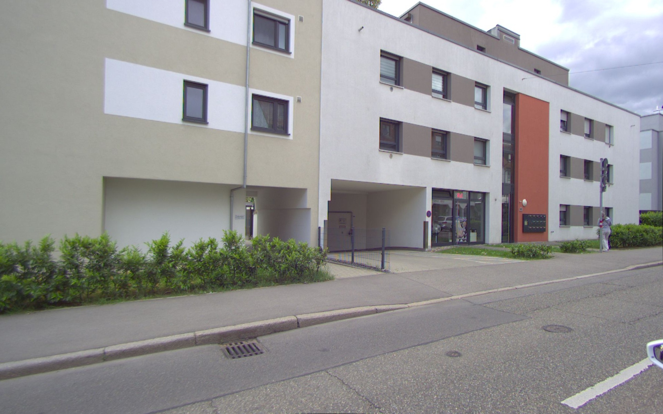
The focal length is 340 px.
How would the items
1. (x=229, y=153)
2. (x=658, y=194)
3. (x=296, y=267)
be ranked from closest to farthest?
(x=296, y=267) < (x=229, y=153) < (x=658, y=194)

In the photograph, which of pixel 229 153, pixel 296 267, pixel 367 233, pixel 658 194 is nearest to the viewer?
pixel 296 267

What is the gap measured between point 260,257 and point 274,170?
220 inches

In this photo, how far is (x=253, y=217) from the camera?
21.8 m

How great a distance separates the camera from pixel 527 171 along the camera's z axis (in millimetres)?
19976

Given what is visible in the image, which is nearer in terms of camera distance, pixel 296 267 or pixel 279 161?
pixel 296 267

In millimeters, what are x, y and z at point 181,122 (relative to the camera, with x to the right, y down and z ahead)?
(-4682, -2558, 10459)

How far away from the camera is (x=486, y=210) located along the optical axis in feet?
59.1

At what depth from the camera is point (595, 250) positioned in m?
13.4

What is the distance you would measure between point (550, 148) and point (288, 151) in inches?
697

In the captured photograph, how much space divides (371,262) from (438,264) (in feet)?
6.25

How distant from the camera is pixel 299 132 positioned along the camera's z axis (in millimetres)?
12513

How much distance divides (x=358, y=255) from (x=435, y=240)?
589 centimetres

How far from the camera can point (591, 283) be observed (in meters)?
8.13

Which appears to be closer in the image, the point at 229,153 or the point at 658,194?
the point at 229,153

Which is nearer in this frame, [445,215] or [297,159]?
[297,159]

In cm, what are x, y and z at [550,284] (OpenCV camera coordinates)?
(499, 167, 783)

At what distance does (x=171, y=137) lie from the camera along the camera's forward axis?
10303mm

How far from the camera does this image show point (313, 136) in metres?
12.7

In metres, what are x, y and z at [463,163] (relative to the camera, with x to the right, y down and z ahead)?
(6.48, -2.22, 17.00)

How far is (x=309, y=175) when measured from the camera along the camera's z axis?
12704 millimetres

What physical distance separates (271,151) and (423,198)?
7493 mm

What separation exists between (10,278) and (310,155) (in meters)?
9.14
